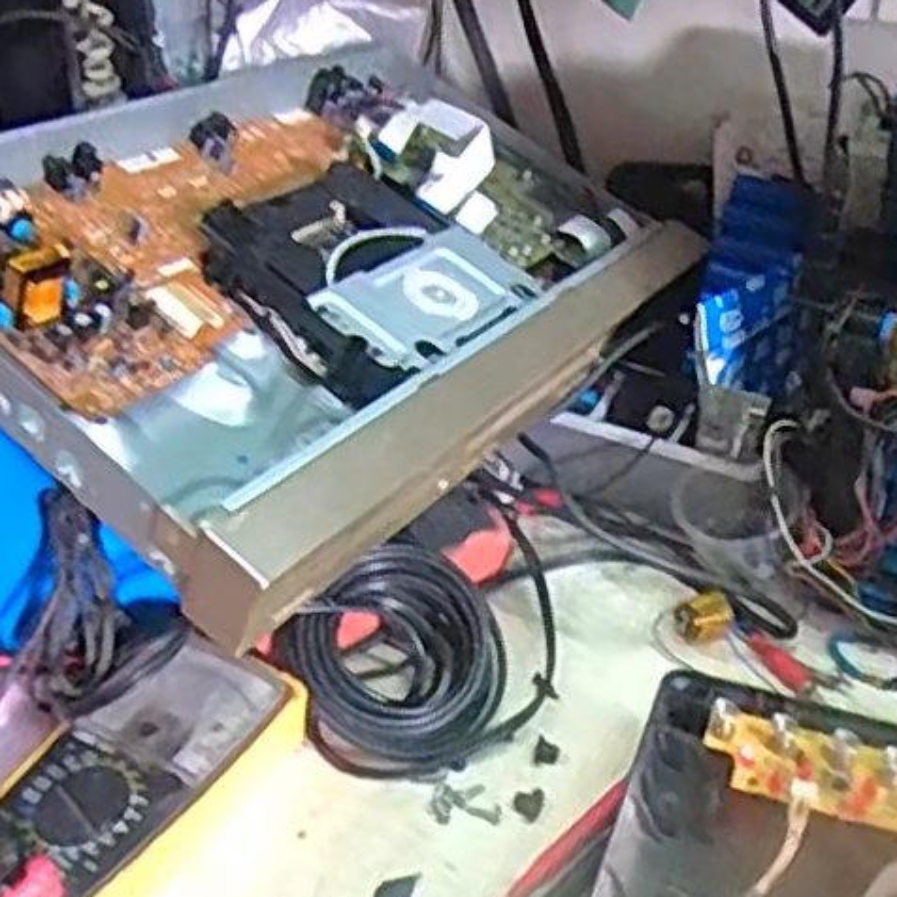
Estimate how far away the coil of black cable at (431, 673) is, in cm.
56.8
